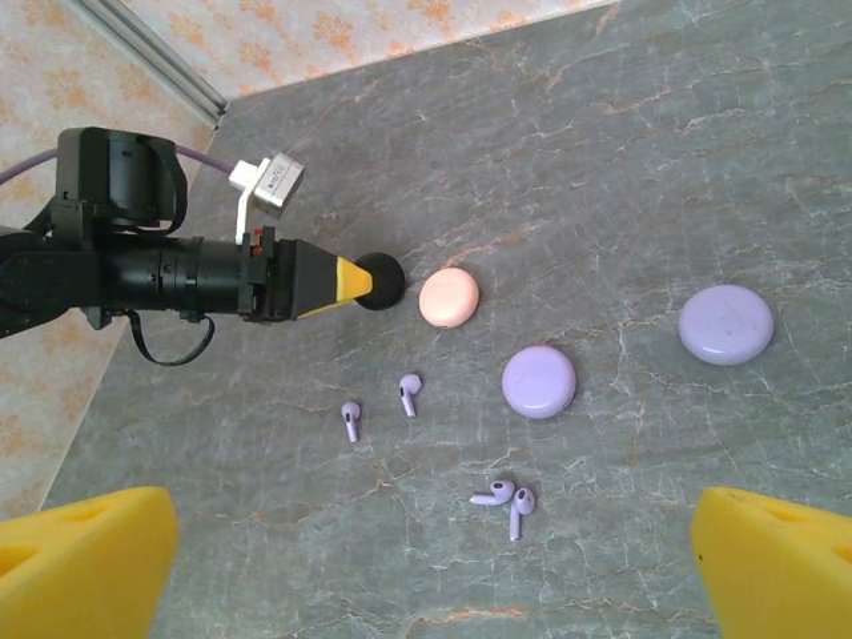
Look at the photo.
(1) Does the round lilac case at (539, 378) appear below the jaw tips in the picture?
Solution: no
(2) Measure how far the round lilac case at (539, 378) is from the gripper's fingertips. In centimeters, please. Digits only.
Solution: 25.9
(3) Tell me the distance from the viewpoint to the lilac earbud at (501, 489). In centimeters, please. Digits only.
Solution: 33.5
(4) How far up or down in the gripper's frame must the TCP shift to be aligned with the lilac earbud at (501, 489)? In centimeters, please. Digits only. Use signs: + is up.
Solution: -17.5
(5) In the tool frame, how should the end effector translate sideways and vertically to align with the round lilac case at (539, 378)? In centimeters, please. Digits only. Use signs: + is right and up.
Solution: 7.1, -11.5
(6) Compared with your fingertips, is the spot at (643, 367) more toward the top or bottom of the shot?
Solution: top
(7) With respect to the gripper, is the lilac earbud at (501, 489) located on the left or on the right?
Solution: right
